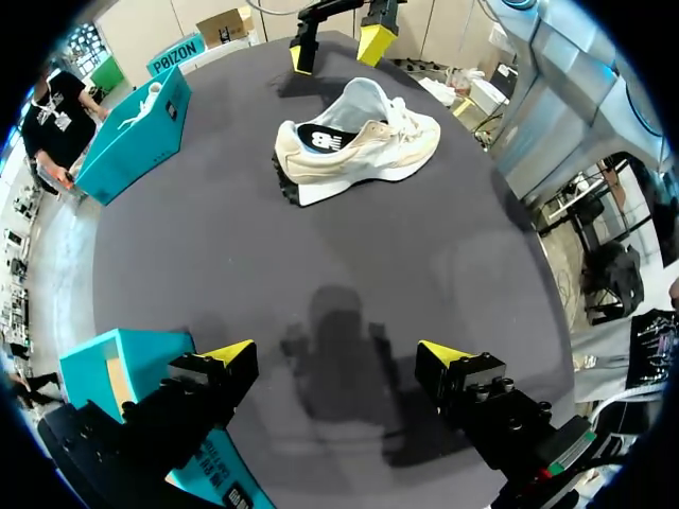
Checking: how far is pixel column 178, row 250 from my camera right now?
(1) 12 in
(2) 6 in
1
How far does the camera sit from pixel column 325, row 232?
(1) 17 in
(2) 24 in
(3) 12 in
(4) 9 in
3
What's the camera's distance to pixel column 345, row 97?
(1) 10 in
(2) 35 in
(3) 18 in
1
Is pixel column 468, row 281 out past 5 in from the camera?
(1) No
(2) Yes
2
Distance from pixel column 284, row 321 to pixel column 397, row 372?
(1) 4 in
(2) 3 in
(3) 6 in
3
